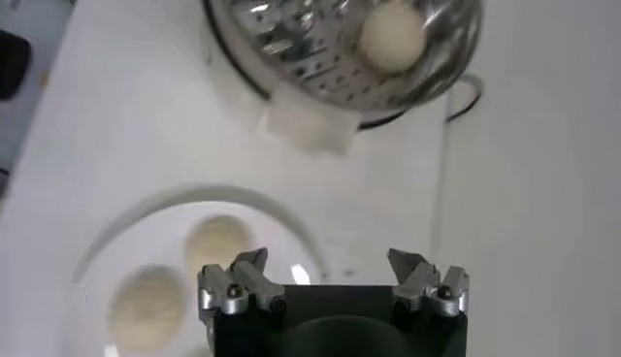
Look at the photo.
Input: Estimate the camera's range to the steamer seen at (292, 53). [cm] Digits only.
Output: 33.7
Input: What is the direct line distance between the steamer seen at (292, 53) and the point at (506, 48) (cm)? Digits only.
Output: 41.9
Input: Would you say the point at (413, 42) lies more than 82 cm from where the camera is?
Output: No.
